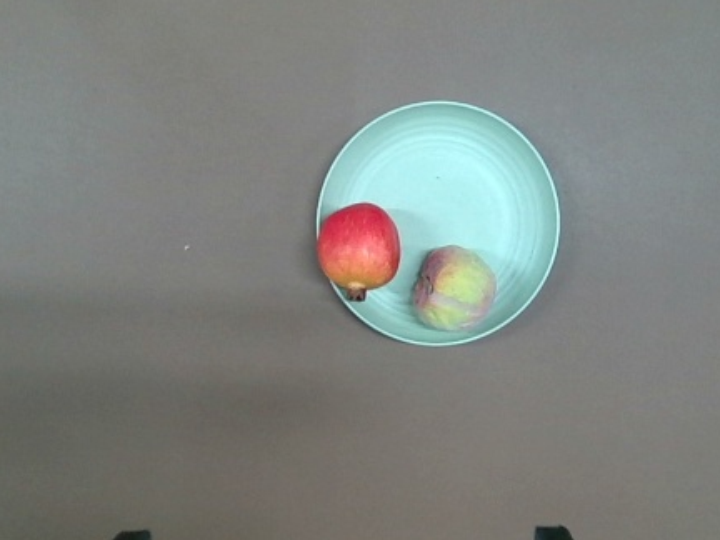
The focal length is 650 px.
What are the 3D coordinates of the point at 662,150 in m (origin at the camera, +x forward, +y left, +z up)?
(0.601, -0.285, 0.112)

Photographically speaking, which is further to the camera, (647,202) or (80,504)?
(80,504)

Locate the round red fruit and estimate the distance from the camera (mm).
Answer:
[359, 249], 553 mm

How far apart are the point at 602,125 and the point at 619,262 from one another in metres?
0.130

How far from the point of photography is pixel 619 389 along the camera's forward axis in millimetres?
618

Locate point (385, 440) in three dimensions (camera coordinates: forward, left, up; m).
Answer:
(0.636, -0.026, -0.171)

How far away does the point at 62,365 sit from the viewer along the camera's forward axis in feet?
2.136

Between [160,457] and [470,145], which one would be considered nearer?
[470,145]

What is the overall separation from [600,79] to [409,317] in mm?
286

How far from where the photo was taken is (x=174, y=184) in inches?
24.89

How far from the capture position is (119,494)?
2.153 feet

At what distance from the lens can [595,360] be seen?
61.8cm

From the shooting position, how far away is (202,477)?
2.131 feet

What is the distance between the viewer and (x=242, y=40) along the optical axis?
619mm

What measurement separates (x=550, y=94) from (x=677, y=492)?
412 millimetres

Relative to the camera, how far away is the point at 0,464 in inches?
26.05

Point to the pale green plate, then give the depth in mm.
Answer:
(459, 179), 614 mm

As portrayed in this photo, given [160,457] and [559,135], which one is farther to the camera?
[160,457]

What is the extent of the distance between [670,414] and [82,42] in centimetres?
67.1
